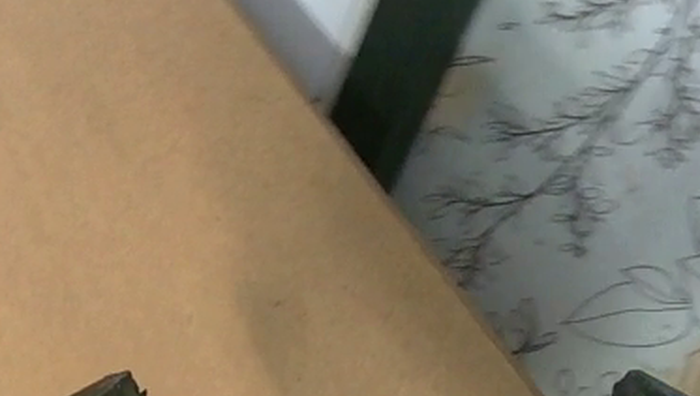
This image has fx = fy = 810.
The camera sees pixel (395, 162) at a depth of 177 millimeters.
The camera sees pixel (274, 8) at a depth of 184 millimeters.
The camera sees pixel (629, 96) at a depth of 151 millimeters.
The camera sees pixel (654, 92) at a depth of 149 millimeters.
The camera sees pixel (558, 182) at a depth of 162 millimeters.
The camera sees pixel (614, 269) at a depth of 160 millimeters.
